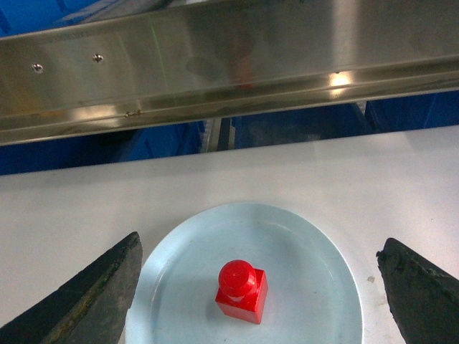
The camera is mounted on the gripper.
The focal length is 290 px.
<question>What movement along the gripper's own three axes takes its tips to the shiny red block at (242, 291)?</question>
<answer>0.5 cm to the left, 8.8 cm down and 4.9 cm forward</answer>
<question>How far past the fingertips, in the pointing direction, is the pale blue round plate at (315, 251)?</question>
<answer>10.9 cm</answer>
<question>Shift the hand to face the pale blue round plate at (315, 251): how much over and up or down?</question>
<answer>5.9 cm to the right and 11.0 cm down</answer>
